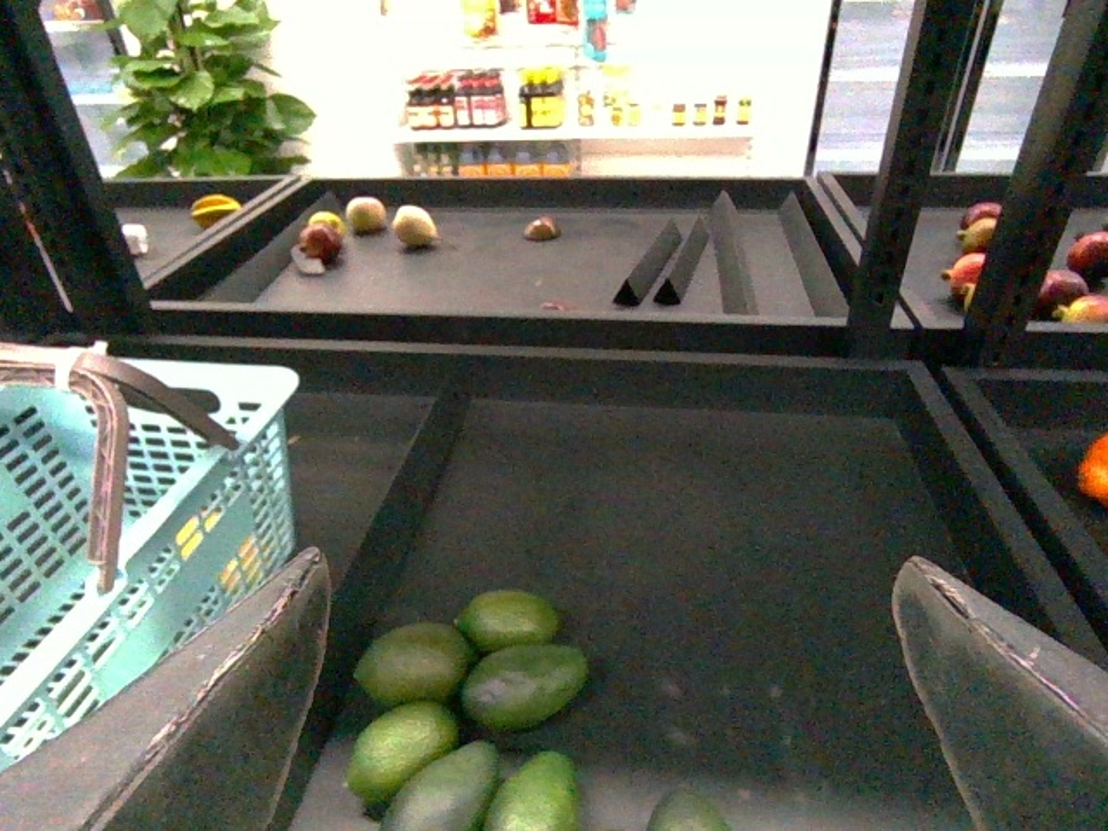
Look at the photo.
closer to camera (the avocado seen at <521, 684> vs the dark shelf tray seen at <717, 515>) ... the avocado
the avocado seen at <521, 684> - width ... 5.9 cm
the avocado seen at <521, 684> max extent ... 9.1 cm
